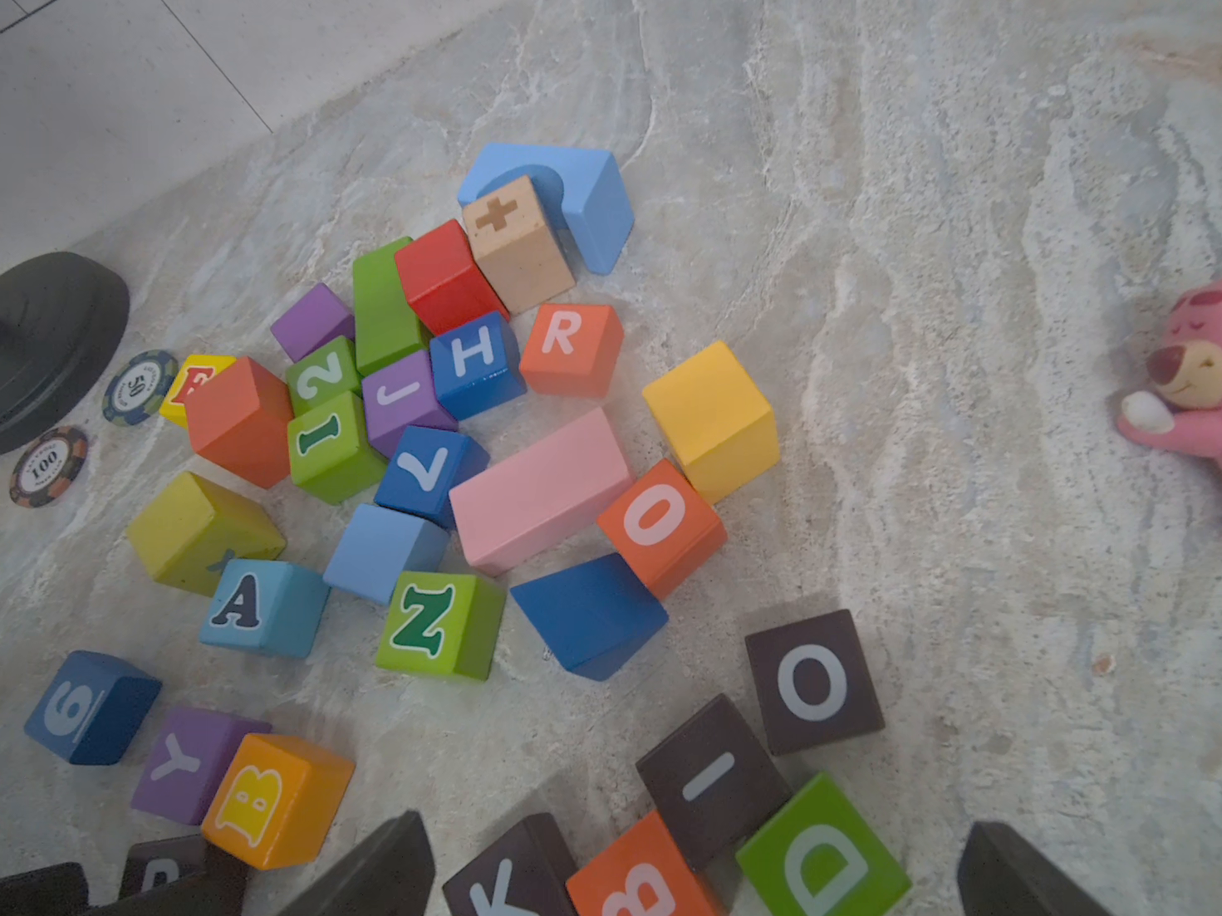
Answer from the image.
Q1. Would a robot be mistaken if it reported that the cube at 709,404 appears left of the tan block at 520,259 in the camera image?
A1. yes

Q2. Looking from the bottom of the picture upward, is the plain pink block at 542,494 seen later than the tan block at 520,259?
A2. no

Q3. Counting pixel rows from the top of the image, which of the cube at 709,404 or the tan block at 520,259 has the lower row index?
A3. the tan block

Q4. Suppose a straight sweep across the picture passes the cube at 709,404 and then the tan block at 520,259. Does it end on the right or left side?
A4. left

